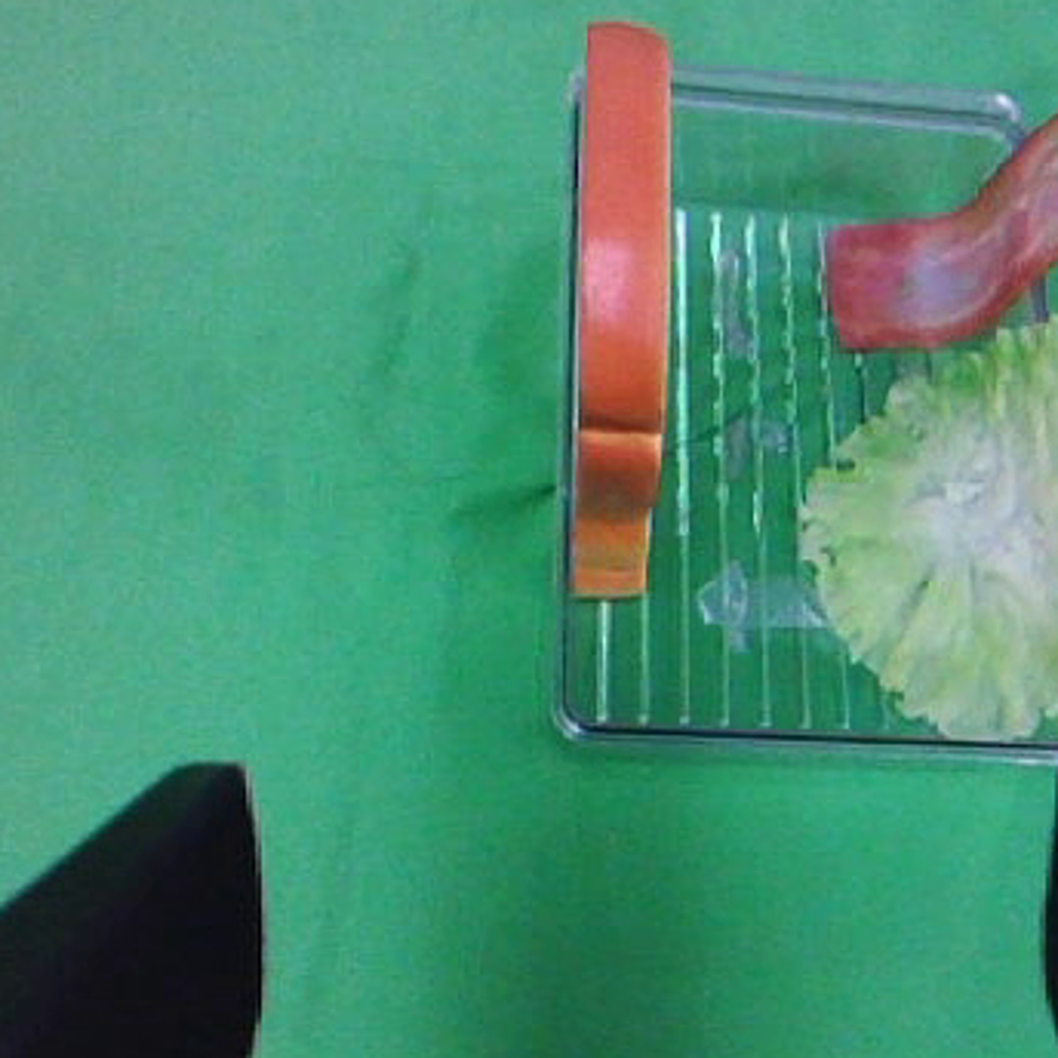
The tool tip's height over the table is 27.5 cm.
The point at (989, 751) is 1.7 cm above the table.
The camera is 39.7 cm above the table.
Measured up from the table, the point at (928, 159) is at 3.0 cm.
